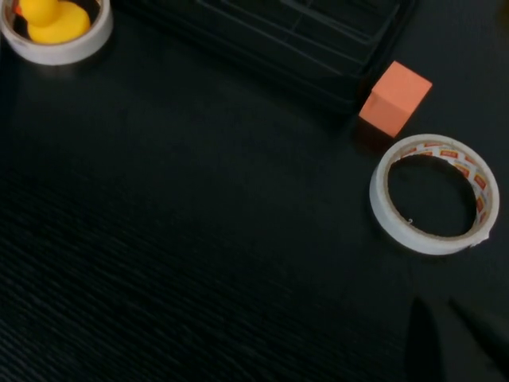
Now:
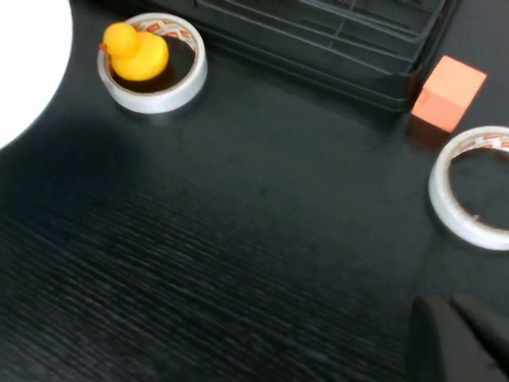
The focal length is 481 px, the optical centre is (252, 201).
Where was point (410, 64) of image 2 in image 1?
[361, 66]
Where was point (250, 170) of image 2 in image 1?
[194, 158]
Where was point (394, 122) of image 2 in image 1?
[342, 123]
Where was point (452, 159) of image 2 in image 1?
[392, 164]
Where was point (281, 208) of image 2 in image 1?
[223, 200]
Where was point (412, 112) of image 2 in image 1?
[359, 114]
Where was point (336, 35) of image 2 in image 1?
[292, 30]
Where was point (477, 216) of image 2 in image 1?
[411, 221]
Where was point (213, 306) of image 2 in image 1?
[145, 295]
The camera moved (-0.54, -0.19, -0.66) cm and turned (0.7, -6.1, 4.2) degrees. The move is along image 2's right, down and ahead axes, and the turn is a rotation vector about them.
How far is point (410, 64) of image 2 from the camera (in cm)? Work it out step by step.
In image 1: (361, 66)
Lens distortion: small
Corrected for the turn = (361, 66) rotated by (-0.7, 6.1, -4.2) degrees = (405, 59)
Parallax in x = 405 - 410 = -5 px, too small to triangulate
Depth ≈ 38.2 cm
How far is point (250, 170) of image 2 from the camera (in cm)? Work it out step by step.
In image 1: (194, 158)
Lens distortion: small
Corrected for the turn = (194, 158) rotated by (-0.7, 6.1, -4.2) degrees = (243, 167)
Parallax in x = 243 - 250 = -7 px, too small to triangulate
Depth ≈ 39.3 cm
